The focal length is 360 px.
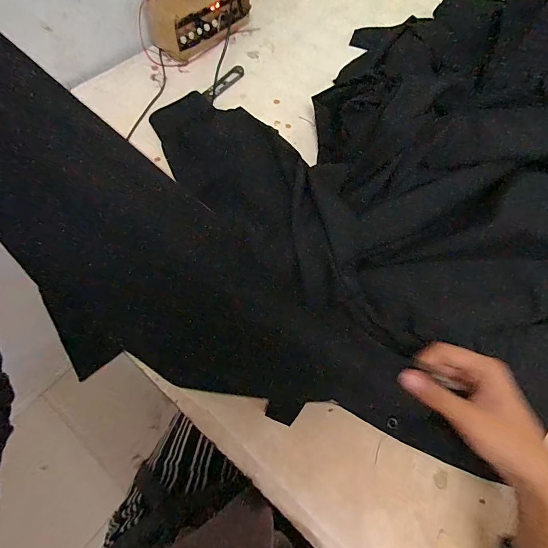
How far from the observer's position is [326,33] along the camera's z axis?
0.645 meters

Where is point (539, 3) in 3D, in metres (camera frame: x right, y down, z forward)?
(0.411, -0.418, 0.491)

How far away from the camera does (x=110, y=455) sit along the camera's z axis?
3.882ft

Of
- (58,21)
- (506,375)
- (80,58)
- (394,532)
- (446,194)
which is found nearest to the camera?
(506,375)

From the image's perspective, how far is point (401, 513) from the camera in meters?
0.367

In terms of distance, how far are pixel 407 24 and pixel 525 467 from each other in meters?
0.685

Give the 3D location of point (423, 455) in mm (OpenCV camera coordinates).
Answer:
(155, 184, 383)

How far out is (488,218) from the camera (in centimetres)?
39.6

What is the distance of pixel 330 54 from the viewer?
62.5cm

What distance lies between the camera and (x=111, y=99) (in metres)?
0.554

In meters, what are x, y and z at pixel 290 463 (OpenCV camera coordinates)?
(0.019, 0.189, 0.385)

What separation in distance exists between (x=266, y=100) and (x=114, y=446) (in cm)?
112.5

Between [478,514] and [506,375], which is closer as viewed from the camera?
[506,375]

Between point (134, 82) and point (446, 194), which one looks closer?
point (446, 194)

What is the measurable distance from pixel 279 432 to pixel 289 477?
0.133 ft

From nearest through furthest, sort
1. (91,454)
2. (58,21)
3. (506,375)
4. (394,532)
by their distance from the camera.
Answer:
1. (506,375)
2. (394,532)
3. (58,21)
4. (91,454)

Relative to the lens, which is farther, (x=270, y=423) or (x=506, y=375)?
(x=270, y=423)

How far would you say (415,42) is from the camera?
568mm

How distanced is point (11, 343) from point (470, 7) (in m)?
1.271

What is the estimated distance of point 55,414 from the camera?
44.10 inches

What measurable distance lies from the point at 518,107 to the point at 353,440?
1.497 ft

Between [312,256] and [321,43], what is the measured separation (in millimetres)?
479

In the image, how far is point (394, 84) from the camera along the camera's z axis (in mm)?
437
